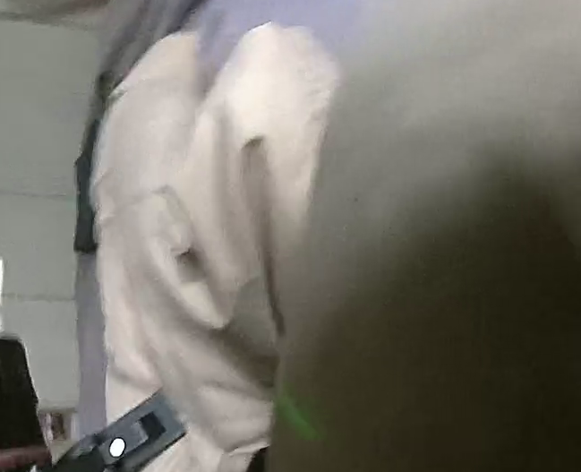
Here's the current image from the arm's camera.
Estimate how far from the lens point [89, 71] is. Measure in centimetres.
191.0 cm from the camera.
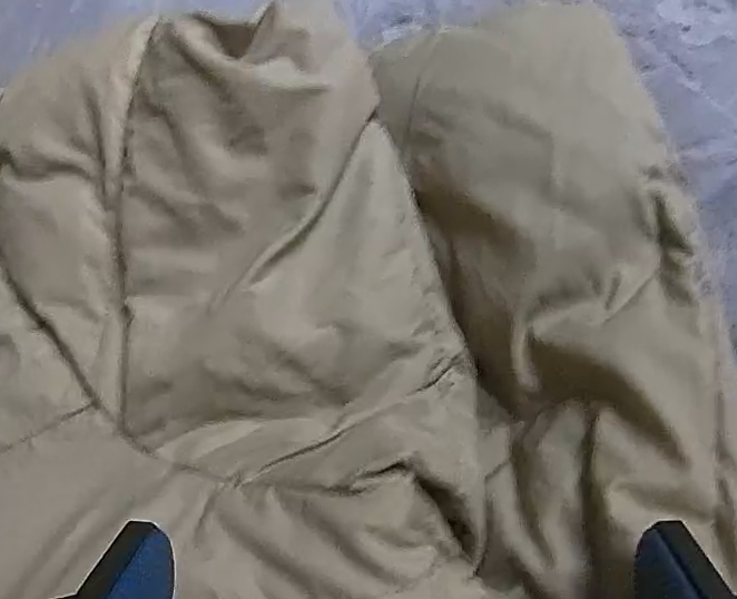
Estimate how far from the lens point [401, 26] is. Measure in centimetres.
29.1 cm from the camera.
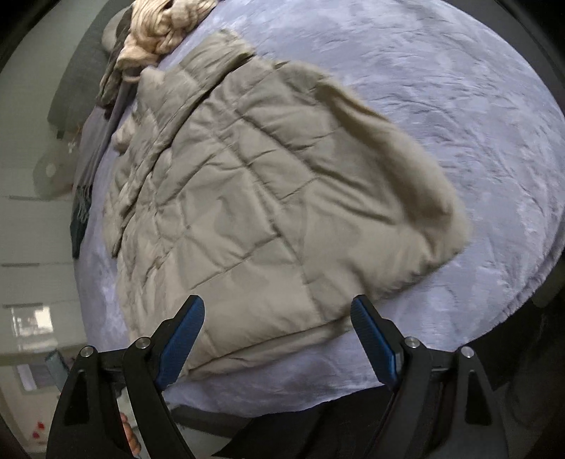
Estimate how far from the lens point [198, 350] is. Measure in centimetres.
16.3 cm from the camera.
